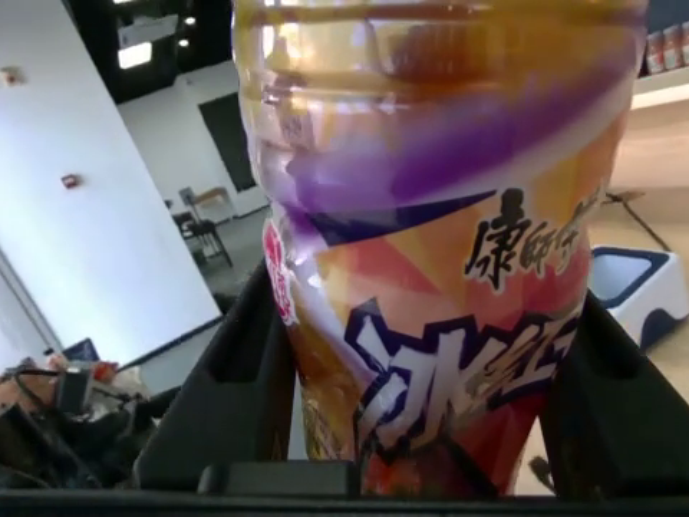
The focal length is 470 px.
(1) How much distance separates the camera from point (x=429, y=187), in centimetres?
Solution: 6.0 centimetres or so.
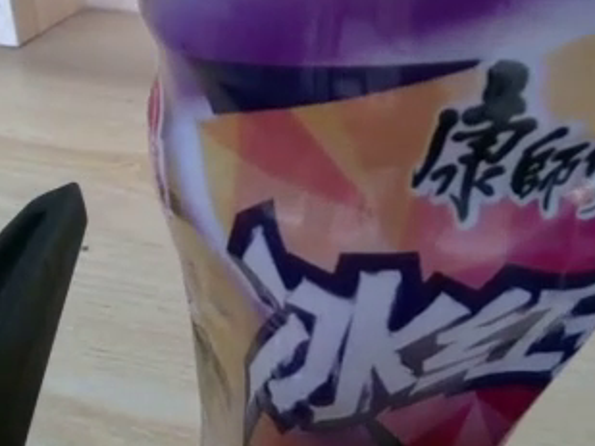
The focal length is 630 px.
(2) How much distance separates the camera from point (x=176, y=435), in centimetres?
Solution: 19.5 centimetres or so.
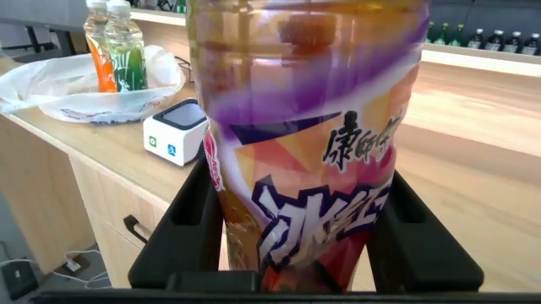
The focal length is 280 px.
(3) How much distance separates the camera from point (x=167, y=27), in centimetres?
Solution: 91.8 centimetres or so.
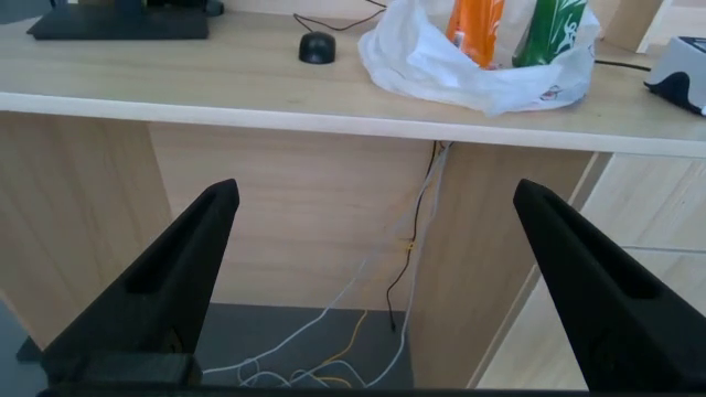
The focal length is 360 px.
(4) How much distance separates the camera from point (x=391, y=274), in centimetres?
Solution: 117.7 centimetres or so.
